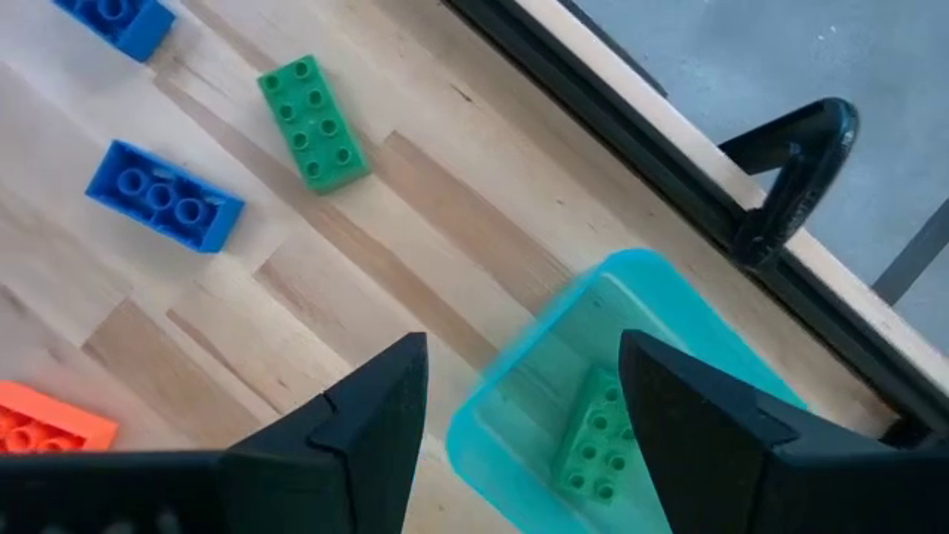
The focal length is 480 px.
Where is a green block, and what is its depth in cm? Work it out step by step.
Location: (307, 116)
Opposite edges: (286, 66), (341, 184)
Size in the image = √((341 - 286)² + (184 - 66)²) = 130 px
Physical size ≈ 6.6 cm
Depth = focal length × physical size / size in the image = 480 × 6.6 / 130 = 24.4 cm
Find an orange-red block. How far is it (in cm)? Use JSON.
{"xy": [45, 424], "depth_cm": 24.8}
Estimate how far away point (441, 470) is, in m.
0.270
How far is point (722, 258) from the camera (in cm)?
27.5
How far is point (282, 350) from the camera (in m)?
0.265
